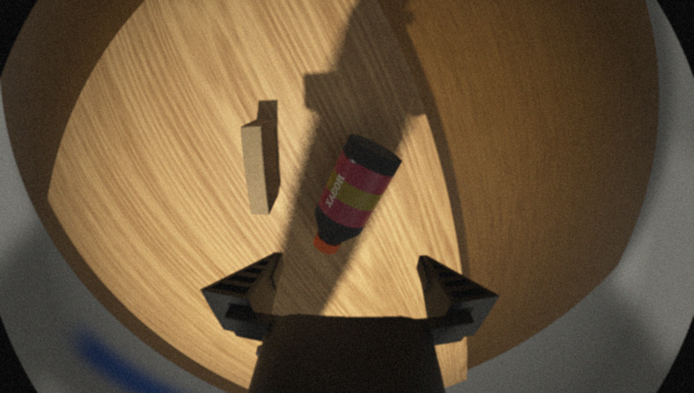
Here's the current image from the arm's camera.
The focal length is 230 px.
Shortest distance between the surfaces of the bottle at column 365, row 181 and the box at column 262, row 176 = 0.045 metres
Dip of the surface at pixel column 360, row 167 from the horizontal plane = 24°
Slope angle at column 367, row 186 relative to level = 3°
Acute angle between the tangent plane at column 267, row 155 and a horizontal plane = 90°
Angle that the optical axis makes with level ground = 63°
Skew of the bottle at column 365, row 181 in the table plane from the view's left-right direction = 65°
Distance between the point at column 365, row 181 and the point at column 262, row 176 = 0.094 metres
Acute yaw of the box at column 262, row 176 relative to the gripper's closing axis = 87°
